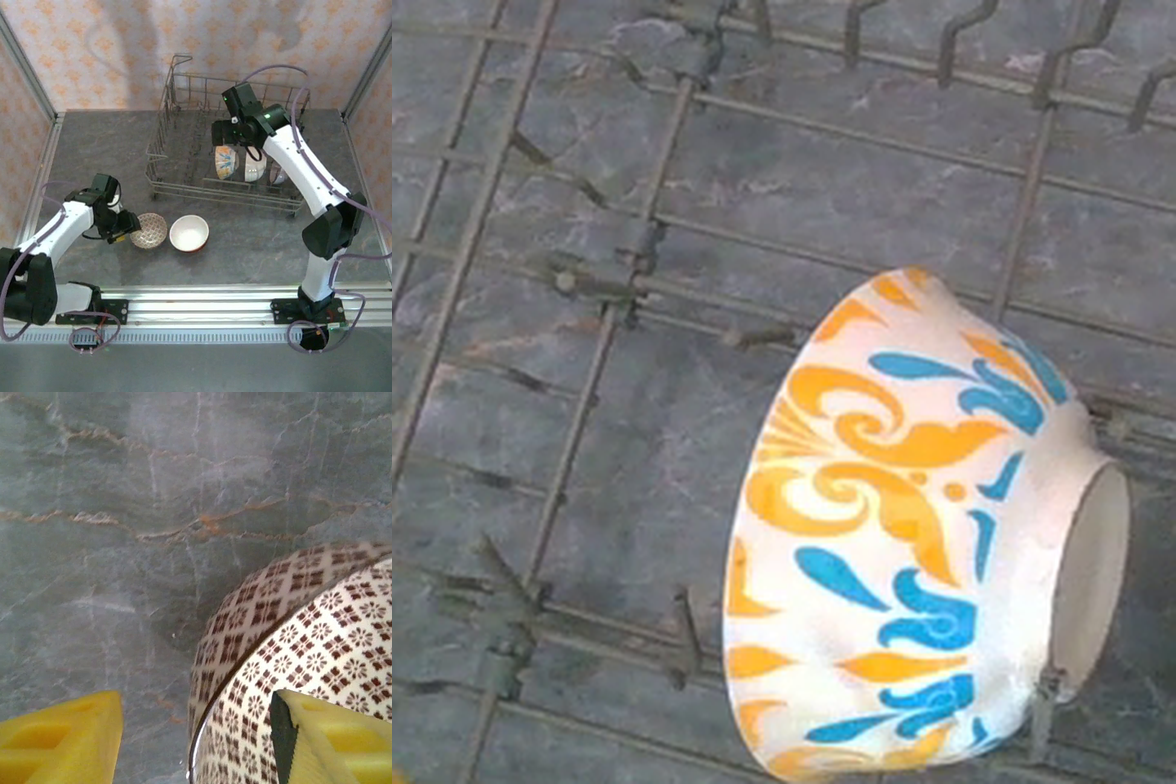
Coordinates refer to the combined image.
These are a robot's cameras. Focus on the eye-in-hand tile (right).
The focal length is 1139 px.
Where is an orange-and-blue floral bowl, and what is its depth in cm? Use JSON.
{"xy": [872, 524], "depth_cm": 21.7}
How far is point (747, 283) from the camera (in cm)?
36.8
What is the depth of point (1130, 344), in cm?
35.7
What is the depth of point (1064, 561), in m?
0.230
